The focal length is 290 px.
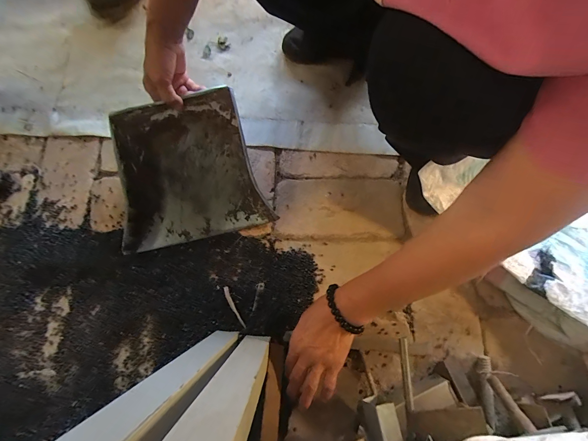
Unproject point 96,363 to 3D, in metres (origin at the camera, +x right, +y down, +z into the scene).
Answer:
(-0.318, 0.230, 0.467)

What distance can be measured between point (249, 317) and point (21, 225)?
0.447 metres

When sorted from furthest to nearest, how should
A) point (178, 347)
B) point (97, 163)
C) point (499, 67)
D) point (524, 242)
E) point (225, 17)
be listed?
1. point (225, 17)
2. point (97, 163)
3. point (178, 347)
4. point (524, 242)
5. point (499, 67)

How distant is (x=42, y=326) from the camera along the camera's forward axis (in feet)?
1.567

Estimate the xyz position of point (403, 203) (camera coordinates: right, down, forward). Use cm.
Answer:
(20.1, -3.0, 53.3)

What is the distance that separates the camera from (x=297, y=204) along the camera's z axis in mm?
535

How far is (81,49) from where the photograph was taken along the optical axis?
63.4cm

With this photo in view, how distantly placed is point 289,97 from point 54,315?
57.4 centimetres

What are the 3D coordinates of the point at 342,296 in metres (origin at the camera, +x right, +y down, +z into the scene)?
(0.064, 0.101, 0.384)

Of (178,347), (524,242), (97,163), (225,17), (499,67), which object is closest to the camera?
(499,67)

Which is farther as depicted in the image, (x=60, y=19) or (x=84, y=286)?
(x=60, y=19)

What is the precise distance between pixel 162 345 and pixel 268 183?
327mm

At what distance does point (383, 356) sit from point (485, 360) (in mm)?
157

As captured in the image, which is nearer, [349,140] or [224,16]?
[349,140]

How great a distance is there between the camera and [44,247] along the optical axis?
50.4 centimetres

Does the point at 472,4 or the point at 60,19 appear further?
the point at 60,19

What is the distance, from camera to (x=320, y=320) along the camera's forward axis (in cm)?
39.4

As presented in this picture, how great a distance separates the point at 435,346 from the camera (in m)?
0.471

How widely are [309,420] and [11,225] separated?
608mm

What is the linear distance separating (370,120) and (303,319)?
398mm

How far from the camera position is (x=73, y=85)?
0.590 metres

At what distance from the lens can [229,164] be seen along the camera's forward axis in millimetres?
525

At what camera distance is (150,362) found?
1.531ft
